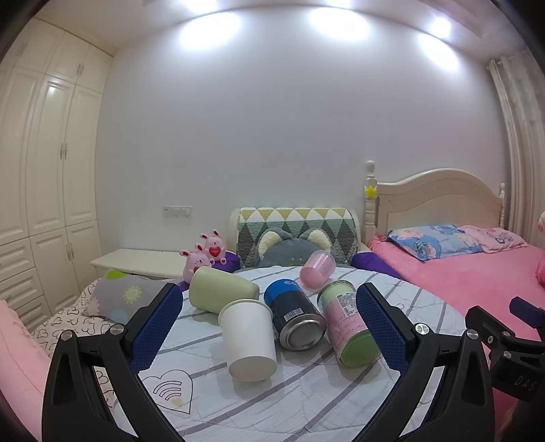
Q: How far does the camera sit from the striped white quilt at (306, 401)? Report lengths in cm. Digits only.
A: 15.5
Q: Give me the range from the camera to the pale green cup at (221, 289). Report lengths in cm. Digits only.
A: 30.9
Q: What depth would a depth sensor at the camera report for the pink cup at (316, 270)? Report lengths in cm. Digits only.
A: 40.8
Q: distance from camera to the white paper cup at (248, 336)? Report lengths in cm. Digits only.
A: 20.0
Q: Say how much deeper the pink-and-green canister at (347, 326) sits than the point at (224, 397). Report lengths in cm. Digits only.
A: 4.8
